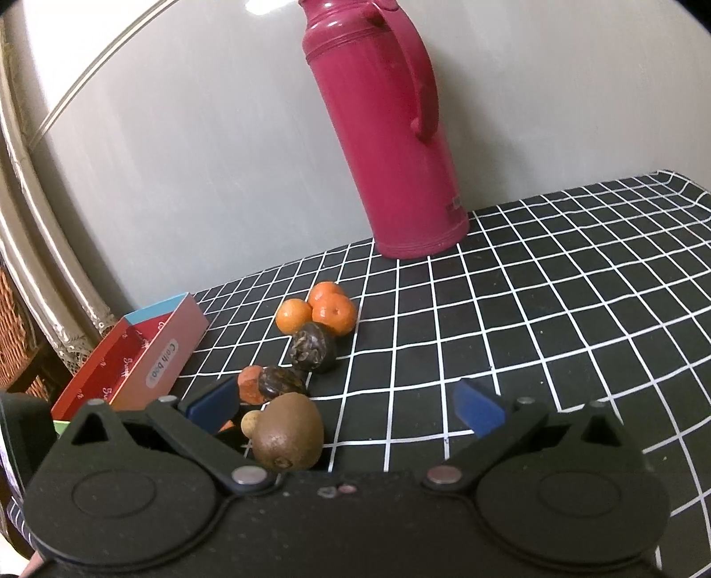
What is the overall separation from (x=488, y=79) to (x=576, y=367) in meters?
0.403

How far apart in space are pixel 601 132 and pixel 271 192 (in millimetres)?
557

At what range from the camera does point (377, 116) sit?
1.030 ft

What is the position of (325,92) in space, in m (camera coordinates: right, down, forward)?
(-0.024, -0.246, 0.328)

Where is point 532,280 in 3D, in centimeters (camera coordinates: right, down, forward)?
(17.9, -2.2, 28.2)

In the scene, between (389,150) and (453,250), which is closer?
(389,150)

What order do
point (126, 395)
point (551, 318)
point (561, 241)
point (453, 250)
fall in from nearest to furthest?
1. point (551, 318)
2. point (126, 395)
3. point (561, 241)
4. point (453, 250)

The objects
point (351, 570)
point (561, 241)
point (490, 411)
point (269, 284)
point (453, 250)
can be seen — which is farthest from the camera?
point (269, 284)

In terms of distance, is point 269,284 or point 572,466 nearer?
point 572,466

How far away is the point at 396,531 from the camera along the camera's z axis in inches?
1.68

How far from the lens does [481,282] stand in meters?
0.311

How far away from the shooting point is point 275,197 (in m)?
0.517

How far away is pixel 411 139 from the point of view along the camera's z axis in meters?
0.322

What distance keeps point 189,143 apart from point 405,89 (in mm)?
385

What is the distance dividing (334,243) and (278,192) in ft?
0.418

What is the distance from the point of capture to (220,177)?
0.508 metres

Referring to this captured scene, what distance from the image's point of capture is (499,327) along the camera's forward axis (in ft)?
0.832

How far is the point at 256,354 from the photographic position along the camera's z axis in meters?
0.353

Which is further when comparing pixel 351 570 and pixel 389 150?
pixel 389 150

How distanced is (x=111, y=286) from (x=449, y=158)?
2.650ft

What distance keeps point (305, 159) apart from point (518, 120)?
33.2 cm

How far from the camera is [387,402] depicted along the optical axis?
237 mm

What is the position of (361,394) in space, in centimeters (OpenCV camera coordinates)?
(1.1, 7.1, 25.3)
